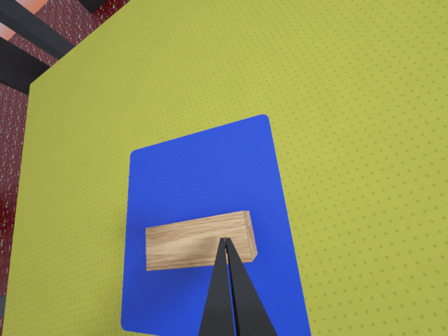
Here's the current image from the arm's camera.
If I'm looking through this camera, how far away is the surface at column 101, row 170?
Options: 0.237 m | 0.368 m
0.368 m
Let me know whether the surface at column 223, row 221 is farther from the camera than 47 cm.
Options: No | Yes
No
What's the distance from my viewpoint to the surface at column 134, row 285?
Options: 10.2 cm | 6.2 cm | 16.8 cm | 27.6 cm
27.6 cm
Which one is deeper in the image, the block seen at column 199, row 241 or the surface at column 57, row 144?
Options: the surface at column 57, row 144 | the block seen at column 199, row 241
the surface at column 57, row 144
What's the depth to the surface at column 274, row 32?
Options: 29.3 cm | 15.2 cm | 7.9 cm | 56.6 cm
29.3 cm
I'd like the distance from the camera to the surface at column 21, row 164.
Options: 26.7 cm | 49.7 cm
49.7 cm
